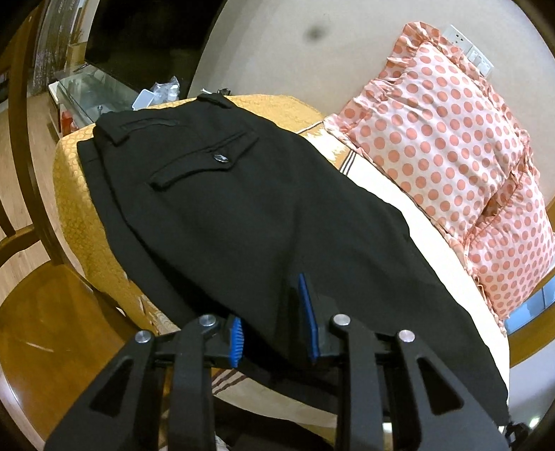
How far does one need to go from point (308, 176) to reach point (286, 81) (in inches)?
20.33

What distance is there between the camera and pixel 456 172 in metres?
0.365

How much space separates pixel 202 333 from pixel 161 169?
0.109 metres

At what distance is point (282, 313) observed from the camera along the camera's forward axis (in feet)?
0.356

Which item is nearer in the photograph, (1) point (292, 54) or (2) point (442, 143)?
(2) point (442, 143)

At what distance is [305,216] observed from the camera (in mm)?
172

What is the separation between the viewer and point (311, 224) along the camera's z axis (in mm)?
170

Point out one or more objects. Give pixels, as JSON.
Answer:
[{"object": "wooden chair", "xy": [37, 314]}, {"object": "cushioned seat", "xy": [83, 215]}]

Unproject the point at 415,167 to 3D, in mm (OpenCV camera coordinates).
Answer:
(307, -130, 398)

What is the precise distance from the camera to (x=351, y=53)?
0.429 m

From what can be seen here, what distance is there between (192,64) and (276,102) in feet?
1.046

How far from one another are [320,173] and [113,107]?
105.1cm

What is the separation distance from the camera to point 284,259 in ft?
0.430

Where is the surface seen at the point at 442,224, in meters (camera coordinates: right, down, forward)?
(0.402, -0.004, 0.414)

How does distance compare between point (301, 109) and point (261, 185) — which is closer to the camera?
point (261, 185)

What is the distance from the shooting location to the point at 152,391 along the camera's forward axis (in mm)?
43

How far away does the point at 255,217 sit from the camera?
0.454 ft

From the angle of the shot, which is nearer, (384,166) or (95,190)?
(95,190)
